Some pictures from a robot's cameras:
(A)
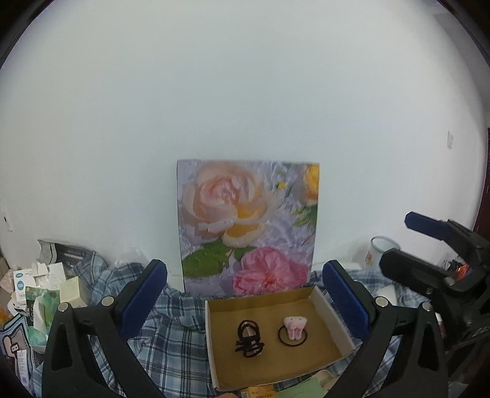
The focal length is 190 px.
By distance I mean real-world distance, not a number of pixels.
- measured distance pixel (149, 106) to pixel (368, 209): 0.637 meters
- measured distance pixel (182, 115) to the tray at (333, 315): 0.492 meters
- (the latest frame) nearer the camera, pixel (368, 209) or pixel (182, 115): Pixel (182, 115)
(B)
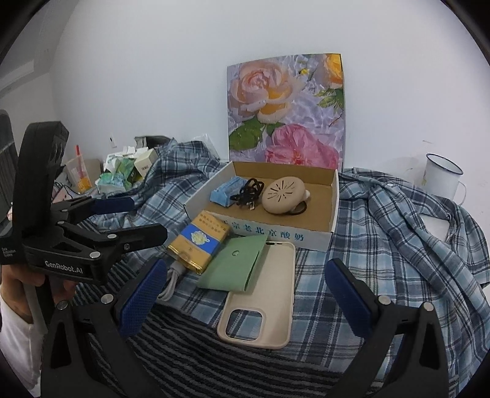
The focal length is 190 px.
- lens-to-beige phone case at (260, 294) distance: 0.198 meters
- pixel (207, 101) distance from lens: 0.509 meters
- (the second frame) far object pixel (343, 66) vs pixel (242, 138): Pixel (242, 138)
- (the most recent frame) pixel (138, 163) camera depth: 0.493 meters
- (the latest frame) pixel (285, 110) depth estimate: 0.385 meters
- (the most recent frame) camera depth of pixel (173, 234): 0.289 meters
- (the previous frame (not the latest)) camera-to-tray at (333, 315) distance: 0.295 meters
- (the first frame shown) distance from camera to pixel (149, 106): 0.304 meters
